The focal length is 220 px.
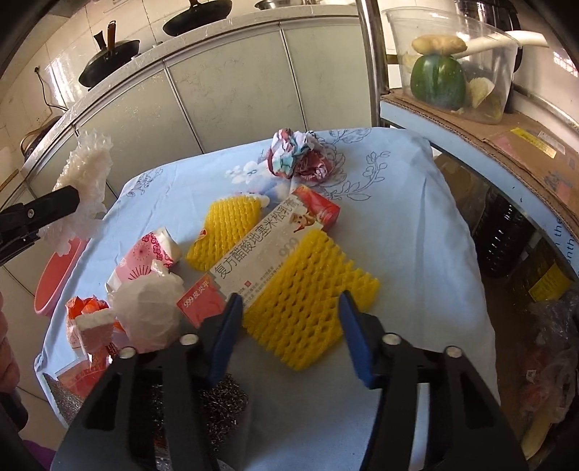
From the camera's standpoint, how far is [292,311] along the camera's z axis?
125 millimetres

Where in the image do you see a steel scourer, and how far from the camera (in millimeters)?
[224, 398], 90 millimeters

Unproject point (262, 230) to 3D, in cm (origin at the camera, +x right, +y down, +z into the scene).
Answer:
(-1.9, -0.6, 15.9)

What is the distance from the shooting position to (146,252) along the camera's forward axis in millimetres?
170

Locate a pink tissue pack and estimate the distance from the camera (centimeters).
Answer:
[144, 261], 16.5 centimeters

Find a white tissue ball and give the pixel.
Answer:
(148, 315)

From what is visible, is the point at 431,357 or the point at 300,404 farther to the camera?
the point at 300,404

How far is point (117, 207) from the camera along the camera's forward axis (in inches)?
12.21

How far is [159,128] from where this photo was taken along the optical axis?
58.9cm

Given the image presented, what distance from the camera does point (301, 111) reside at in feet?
2.41

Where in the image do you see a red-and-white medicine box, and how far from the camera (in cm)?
(267, 246), 15.3 cm

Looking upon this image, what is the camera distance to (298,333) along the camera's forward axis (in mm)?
118

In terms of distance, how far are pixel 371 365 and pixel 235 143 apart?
811 millimetres

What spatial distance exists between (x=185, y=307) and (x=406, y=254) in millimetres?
160

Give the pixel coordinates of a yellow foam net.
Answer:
(300, 275)

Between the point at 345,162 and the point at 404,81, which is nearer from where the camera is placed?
the point at 345,162

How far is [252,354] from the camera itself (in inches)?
5.08

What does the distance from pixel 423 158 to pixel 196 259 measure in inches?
9.95

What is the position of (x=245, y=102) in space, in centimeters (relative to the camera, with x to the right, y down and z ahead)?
(-15.1, -46.7, 64.9)

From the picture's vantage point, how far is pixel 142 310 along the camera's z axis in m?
0.11

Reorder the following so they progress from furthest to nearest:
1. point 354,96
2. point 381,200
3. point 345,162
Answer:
1. point 354,96
2. point 345,162
3. point 381,200

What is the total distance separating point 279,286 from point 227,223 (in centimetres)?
9.4
